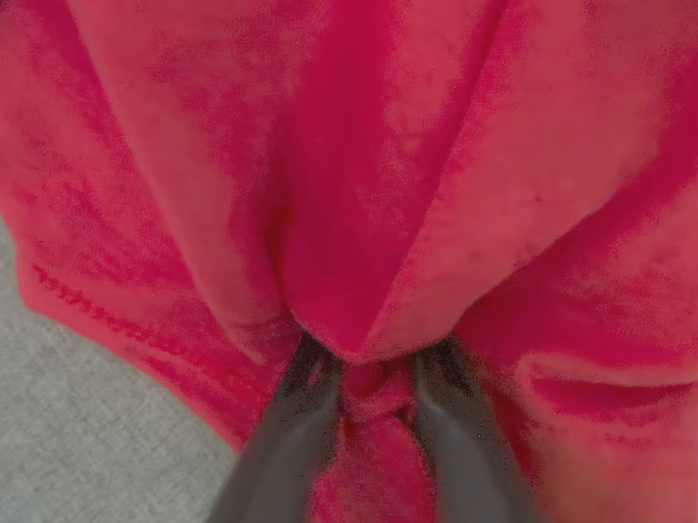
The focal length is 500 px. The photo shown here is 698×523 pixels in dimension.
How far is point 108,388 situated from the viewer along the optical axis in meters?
0.108

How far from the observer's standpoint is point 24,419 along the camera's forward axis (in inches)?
4.28

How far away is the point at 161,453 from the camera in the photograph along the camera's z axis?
106 mm

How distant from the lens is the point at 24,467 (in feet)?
0.357

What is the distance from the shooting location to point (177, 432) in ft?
0.350

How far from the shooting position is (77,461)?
0.107m

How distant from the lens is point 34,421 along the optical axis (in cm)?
10.8

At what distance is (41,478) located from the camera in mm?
108

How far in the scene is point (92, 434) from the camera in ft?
0.351
